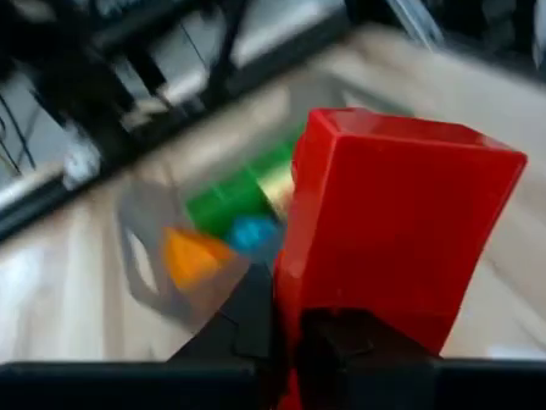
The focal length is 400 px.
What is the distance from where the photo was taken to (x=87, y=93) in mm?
439

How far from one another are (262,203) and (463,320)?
0.509 ft

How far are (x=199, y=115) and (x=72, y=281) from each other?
0.248m

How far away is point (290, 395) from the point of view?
8.5 centimetres

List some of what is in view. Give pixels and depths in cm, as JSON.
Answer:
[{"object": "brick", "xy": [385, 231], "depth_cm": 7.1}]

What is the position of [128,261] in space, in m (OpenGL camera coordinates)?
(-0.140, -0.055, -0.371)

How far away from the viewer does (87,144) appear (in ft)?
1.748

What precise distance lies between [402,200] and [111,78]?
47.3 cm

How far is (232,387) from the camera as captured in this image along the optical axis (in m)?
0.035

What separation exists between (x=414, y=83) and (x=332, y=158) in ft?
1.211

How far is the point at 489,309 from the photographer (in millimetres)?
224

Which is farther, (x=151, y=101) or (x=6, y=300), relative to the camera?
(x=151, y=101)

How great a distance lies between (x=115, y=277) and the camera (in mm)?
362

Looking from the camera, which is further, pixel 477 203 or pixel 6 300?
pixel 6 300

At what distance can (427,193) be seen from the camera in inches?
2.71

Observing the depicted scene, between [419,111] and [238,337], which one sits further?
[419,111]

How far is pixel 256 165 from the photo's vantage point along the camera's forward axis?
0.319 metres

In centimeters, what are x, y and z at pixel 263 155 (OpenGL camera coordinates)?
(-0.8, 4.0, -32.5)
